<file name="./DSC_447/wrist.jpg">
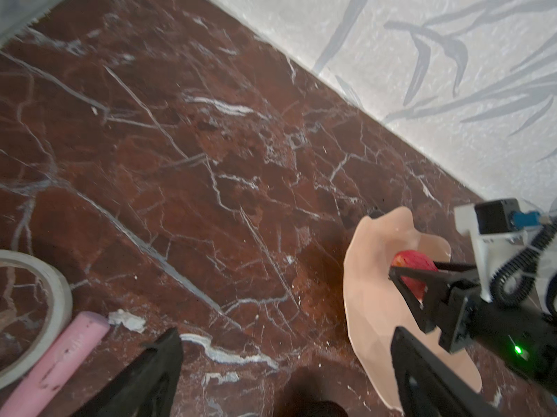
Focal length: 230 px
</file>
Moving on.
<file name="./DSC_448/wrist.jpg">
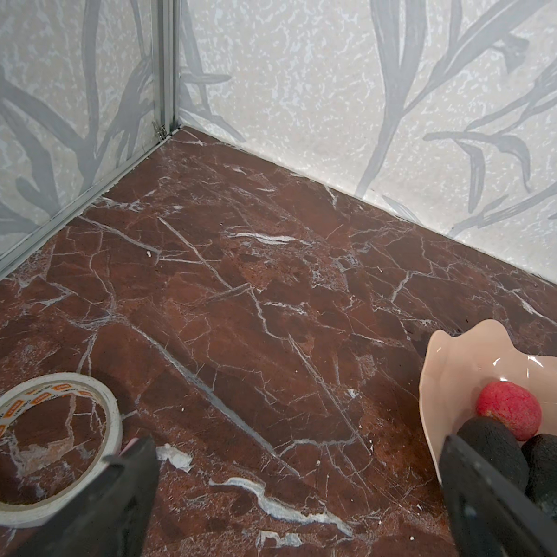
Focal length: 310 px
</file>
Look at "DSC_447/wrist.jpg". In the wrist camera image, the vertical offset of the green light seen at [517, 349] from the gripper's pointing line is 10.6 centimetres down.
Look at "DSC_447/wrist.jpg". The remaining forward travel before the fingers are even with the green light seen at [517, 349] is 6.5 centimetres.
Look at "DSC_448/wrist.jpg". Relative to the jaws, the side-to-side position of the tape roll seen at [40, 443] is 19.4 centimetres to the left.
